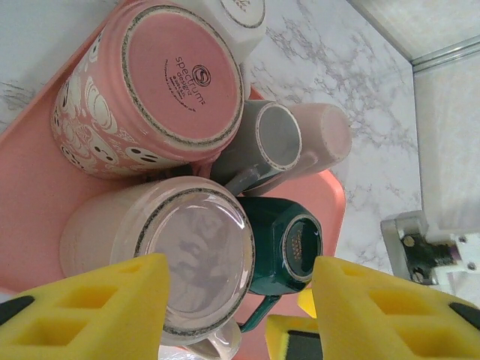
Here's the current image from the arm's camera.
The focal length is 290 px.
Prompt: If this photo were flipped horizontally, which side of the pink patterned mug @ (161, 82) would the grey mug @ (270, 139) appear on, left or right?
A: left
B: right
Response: A: left

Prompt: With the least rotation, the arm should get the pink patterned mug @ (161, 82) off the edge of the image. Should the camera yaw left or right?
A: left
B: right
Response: B: right

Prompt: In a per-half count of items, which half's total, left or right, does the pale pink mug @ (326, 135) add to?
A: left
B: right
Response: B: right

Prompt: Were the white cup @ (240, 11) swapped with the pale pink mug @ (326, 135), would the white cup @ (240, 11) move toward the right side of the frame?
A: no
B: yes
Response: B: yes

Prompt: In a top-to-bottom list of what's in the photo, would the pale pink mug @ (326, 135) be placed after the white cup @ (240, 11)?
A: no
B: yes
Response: B: yes

